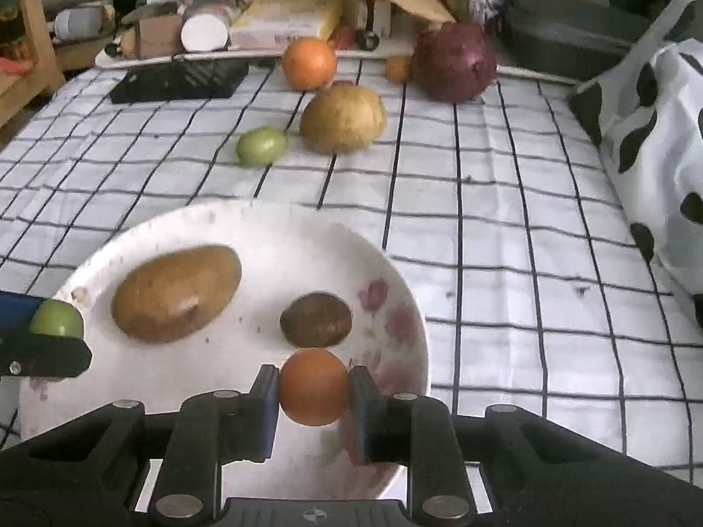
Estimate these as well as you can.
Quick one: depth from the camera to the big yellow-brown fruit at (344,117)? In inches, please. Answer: Roughly 12.0in from the viewpoint.
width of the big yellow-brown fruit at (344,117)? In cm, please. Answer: Probably around 6.2cm.
